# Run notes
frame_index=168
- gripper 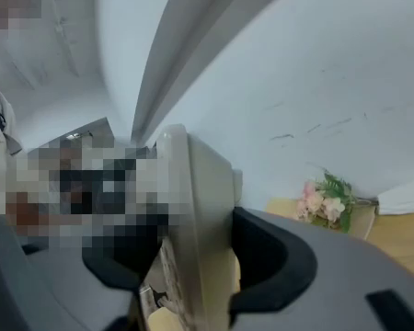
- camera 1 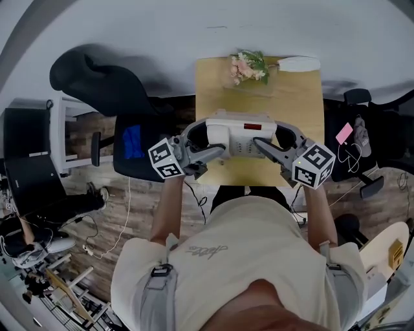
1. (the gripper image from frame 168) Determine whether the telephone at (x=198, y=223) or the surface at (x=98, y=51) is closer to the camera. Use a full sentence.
Checking the telephone at (x=198, y=223) against the surface at (x=98, y=51), the one with less depth is the telephone at (x=198, y=223).
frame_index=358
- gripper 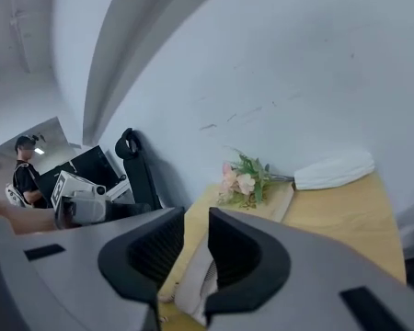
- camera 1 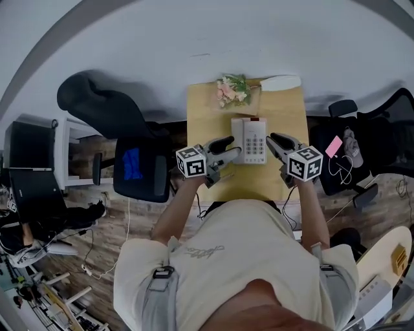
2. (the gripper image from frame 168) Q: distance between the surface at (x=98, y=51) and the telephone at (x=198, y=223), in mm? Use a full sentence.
The distance of the surface at (x=98, y=51) from the telephone at (x=198, y=223) is about 3003 millimeters.
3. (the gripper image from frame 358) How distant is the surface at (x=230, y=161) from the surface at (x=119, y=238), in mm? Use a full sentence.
The vector from the surface at (x=119, y=238) to the surface at (x=230, y=161) has a length of 494 millimeters.
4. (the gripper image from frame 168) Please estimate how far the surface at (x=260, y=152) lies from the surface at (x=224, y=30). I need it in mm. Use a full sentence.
The 3D distance between the surface at (x=260, y=152) and the surface at (x=224, y=30) comes to 461 millimeters.
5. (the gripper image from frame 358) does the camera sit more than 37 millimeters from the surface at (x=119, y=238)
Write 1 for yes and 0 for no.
1
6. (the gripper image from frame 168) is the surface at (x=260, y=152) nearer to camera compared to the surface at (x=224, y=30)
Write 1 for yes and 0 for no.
0
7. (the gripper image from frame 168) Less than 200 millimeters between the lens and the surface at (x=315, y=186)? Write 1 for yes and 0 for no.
0
